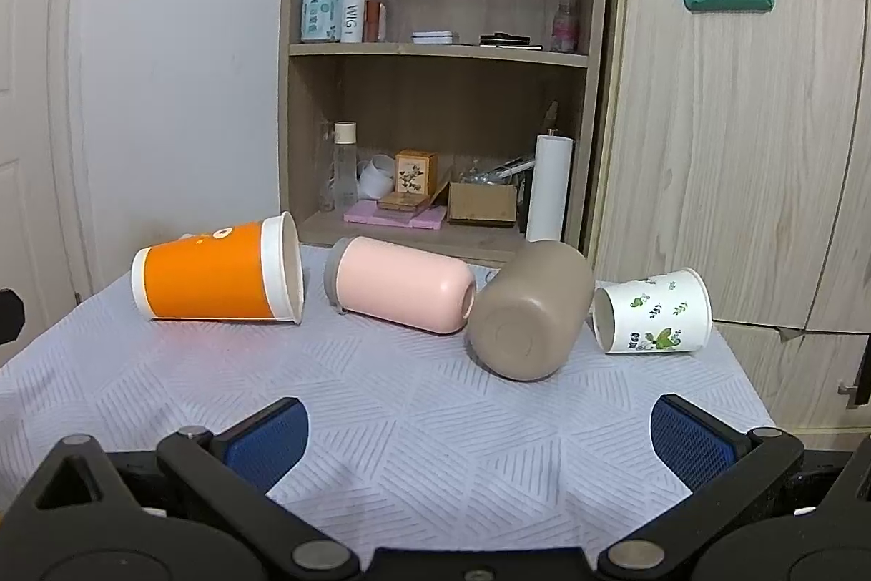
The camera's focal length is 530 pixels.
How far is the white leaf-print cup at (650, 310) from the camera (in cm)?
42.5
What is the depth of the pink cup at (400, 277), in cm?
42.7
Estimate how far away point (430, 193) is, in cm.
102.1
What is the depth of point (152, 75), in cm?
111.6
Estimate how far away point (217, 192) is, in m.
1.231
